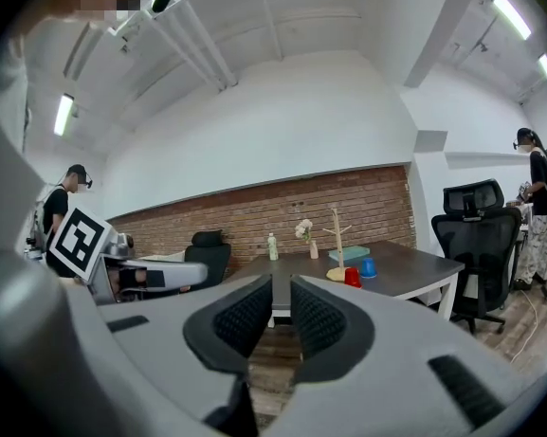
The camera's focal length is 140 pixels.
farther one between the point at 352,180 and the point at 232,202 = point at 232,202
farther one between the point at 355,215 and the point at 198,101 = point at 198,101
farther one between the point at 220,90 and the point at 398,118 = point at 220,90
